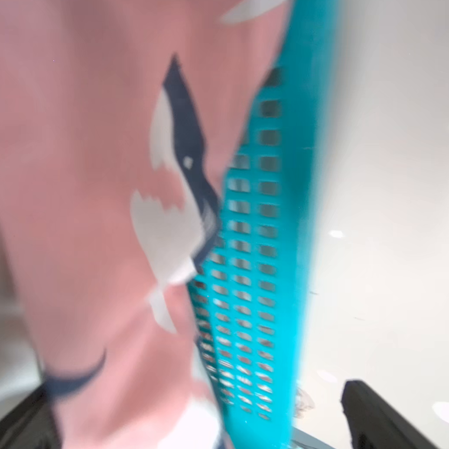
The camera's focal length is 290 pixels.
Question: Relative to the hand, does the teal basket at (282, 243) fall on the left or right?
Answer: right

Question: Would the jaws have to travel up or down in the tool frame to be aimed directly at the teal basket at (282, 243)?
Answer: up

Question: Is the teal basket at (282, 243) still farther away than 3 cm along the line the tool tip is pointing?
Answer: yes

